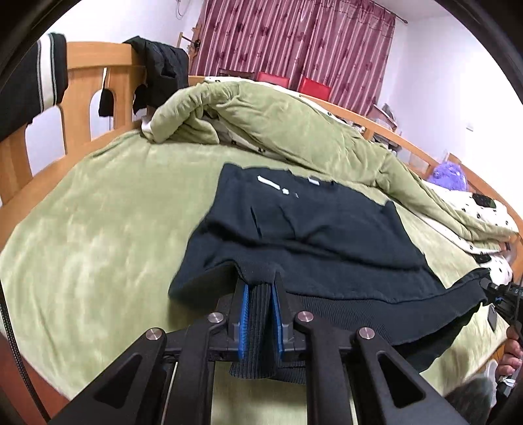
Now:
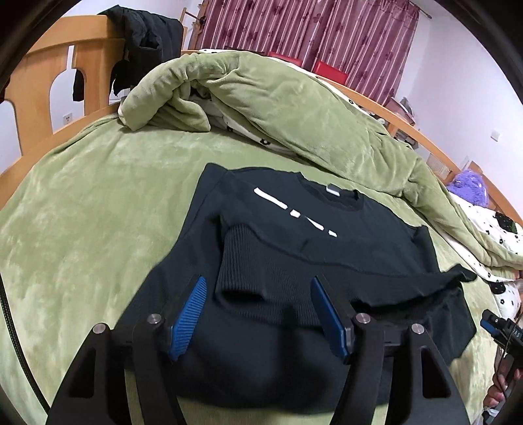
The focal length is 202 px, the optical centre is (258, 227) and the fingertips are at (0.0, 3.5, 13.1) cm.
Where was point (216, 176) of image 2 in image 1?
[232, 170]
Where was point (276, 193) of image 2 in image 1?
[273, 180]
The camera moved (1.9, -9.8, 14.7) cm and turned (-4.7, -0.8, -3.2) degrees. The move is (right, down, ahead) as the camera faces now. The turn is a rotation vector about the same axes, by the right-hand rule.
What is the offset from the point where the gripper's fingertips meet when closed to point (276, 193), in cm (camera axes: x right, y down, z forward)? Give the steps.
Same point in image 1: (273, 180)
Lens distortion: small
With the camera's turn undone = (273, 180) rotated by (4.7, 0.8, 3.2) degrees = (279, 163)
Disparity in y = 163 - 193 = -30 px
Pixels from centre = 163 - 227 = -64 px
Depth = (focal length * move down - pixels from centre * move ahead) / disparity = (202 * (-9.8) - (-64) * 14.7) / (-30) = (-1979.6 - (-940.8)) / (-30) = -1038.8 / (-30) = 34.6 cm
Right of the camera ≈ 3.2 cm
Down from the camera ≈ -6.0 cm
Offset = (right, down, depth) - fingertips = (3.2, -6.0, 34.6) - (0.0, 3.5, 13.1) = (3.2, -9.5, 21.5) cm
Between the fingers? no
